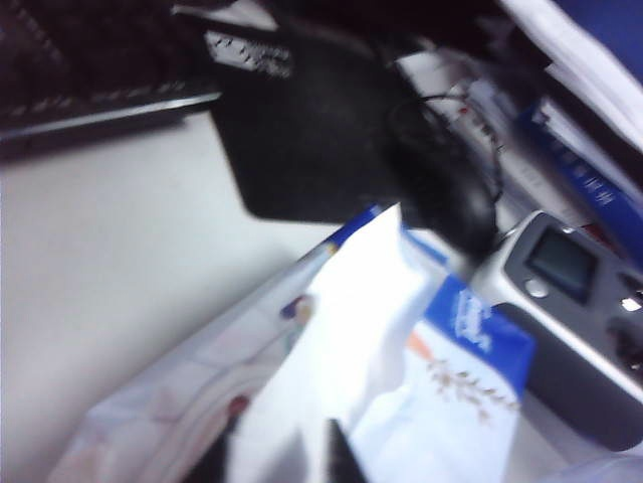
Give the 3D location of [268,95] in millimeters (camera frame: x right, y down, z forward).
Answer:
(-46, -110, 340)

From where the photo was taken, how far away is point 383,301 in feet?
0.553

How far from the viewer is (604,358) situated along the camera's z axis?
0.811ft

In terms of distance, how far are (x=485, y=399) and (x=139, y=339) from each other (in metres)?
0.131

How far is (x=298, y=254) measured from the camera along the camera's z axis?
251 millimetres

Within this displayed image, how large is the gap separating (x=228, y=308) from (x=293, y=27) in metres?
0.330

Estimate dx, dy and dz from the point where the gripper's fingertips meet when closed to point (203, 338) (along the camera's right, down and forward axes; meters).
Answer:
(-0.028, -0.009, 0.041)

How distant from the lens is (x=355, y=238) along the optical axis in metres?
0.181

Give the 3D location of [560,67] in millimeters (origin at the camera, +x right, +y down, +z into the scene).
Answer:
(199, -151, 396)

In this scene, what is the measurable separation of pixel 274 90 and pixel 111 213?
0.609ft

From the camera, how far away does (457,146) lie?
1.503ft

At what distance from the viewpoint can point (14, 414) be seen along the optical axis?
141mm

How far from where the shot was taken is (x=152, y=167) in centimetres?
23.6

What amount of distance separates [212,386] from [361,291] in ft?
0.205

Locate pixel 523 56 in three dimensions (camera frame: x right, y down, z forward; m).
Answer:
(0.178, -0.171, 0.422)

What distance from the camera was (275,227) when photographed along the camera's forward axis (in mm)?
255

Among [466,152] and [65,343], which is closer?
[65,343]

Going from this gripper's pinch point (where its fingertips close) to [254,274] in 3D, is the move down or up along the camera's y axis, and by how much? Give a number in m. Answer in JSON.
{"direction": "up", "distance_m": 0.022}

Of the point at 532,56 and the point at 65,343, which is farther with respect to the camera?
the point at 532,56

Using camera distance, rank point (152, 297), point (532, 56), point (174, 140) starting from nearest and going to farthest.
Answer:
point (152, 297), point (174, 140), point (532, 56)

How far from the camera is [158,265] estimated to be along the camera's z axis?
0.201 m

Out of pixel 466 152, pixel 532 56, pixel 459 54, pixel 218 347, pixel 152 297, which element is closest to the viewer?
pixel 218 347

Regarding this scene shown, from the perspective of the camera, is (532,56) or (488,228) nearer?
(488,228)

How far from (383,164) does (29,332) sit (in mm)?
269

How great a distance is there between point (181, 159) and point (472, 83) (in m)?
0.345

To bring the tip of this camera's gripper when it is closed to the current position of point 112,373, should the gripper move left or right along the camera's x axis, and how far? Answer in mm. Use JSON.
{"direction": "left", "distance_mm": 68}

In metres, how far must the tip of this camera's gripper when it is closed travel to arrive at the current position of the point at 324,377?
0.030
